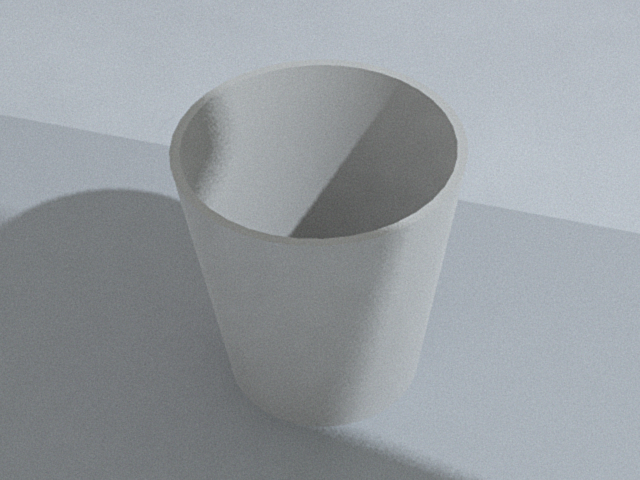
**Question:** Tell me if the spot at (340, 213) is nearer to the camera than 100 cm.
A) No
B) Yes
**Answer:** B

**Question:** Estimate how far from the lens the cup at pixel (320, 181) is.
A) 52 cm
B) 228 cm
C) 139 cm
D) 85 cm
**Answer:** A

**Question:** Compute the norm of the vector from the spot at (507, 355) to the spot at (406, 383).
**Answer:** 4 cm

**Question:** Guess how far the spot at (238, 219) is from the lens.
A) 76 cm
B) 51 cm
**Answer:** B

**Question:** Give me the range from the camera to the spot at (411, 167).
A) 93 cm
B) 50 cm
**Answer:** B

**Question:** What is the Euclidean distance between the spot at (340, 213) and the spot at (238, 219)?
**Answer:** 4 cm

